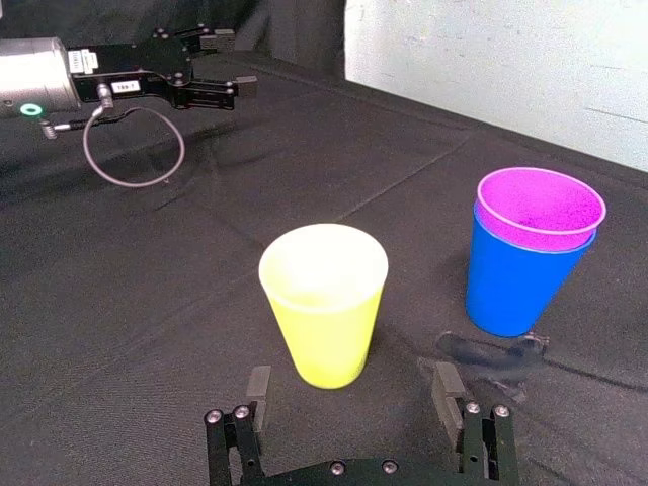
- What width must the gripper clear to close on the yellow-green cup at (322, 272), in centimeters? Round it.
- Around 6 centimeters
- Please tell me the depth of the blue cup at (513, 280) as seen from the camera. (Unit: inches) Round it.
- Around 9 inches
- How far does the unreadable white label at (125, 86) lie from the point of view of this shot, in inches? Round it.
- Around 13 inches
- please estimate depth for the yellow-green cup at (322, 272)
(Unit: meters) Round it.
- Around 0.23 meters
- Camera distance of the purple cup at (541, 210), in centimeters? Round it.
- Around 25 centimeters
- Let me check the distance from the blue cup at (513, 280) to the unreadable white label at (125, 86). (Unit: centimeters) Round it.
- Around 34 centimeters
